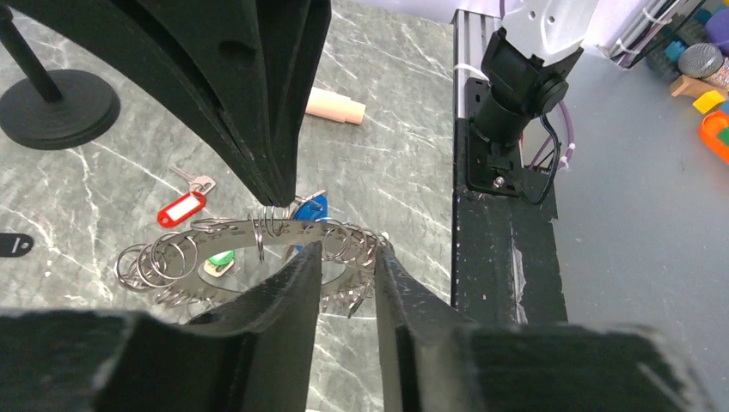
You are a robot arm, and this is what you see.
Q1. Which vertical line of a 3x3 composition grid lies farther from the red key at x=186, y=206: right or left?
A1. right

Q2. If a spotlight crossed the photo starting at the right edge, would it light the red key at x=186, y=206 after or before lighting the centre?
A2. after

